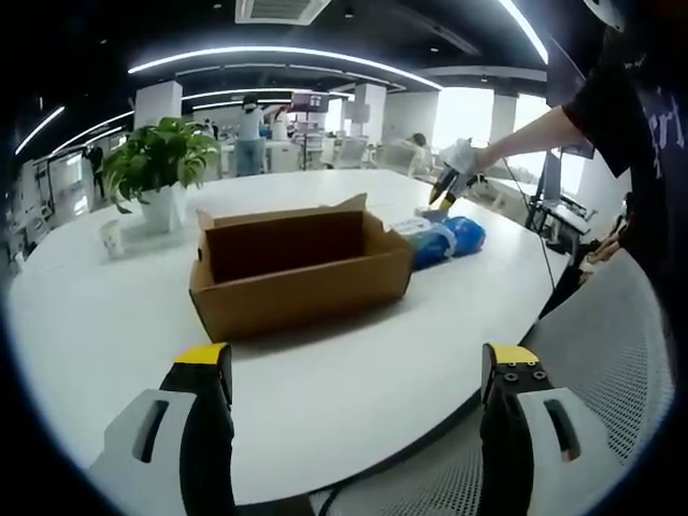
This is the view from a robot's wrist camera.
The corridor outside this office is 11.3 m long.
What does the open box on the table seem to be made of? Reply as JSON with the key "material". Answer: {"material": "cardboard"}
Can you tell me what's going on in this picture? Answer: In a bright office, an open brown box sits on a white table near a potted plant and some blue packages, while a person at the right reaches over the table holding a gripper-like tool.
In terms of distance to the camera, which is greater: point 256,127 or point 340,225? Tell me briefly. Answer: Point 256,127 lies farther out.
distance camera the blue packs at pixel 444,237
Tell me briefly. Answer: 44.4 cm or so.
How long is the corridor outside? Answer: 11.3 m
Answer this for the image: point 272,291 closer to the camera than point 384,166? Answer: Yes.
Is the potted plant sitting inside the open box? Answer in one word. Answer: No
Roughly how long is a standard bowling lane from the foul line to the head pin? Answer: It is about 18.3 metres, or 60 feet, long.
